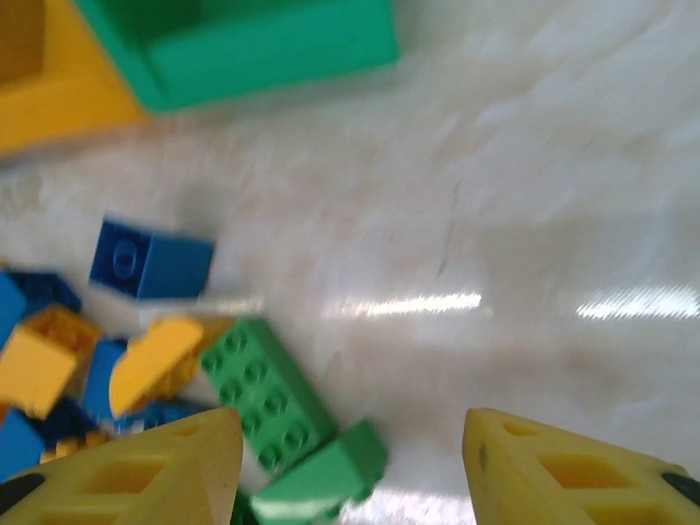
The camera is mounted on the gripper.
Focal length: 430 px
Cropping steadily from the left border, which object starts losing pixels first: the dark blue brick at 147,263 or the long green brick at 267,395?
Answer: The dark blue brick.
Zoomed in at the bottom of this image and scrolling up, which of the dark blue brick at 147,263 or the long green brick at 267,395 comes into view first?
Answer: The long green brick.
